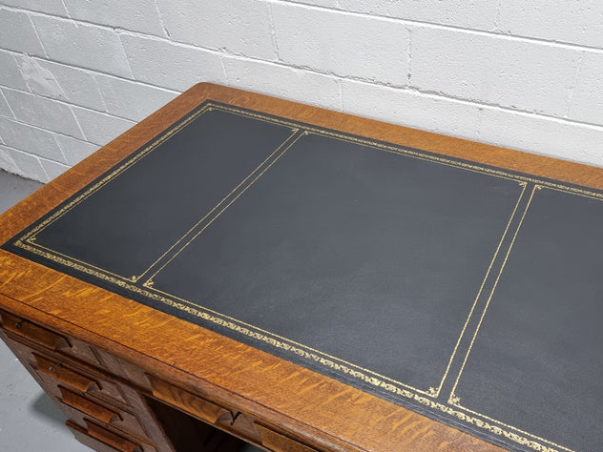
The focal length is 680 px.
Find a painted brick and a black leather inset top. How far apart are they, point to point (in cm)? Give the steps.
Painted brick: at (492, 69), depth ~ 154.4 cm
Black leather inset top: at (410, 283), depth ~ 130.9 cm
Difference across the image ~ 51.7 cm
Depth difference = 154.4 - 130.9 = 23.5 cm
Distance = sqrt(difference across the image**2 + depth difference**2) = sqrt(51.7**2 + 23.5**2) = 56.8 cm
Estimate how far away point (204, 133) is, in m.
1.735
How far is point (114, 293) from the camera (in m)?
1.312
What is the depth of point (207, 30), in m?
1.831
